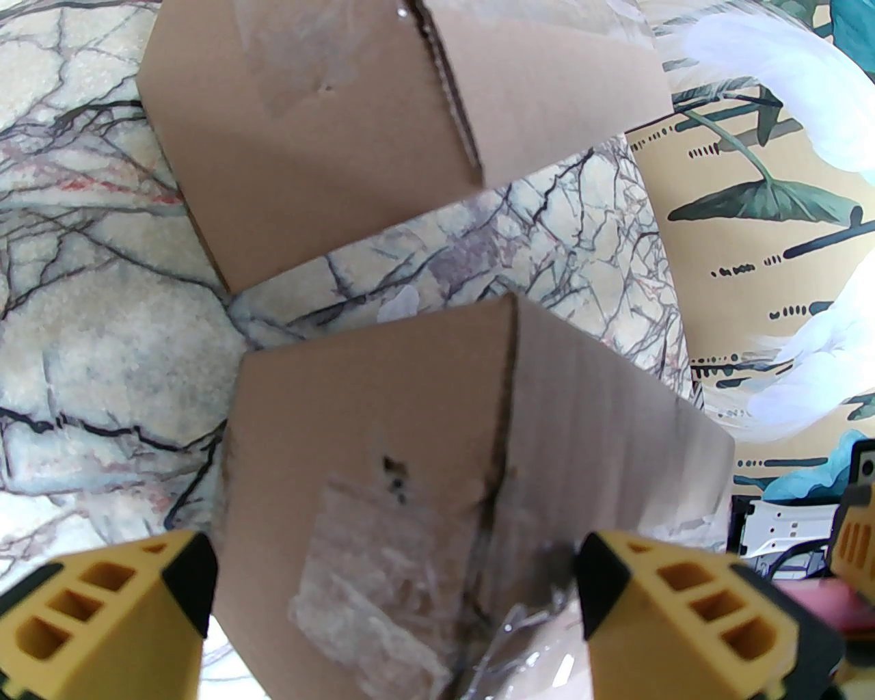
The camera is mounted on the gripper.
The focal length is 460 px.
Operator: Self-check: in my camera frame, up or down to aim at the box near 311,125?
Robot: Up
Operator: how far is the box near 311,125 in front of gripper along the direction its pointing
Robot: 6.3 centimeters
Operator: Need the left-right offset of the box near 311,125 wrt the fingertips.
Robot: 1.5 centimeters left
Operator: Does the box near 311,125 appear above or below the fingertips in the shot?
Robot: Above
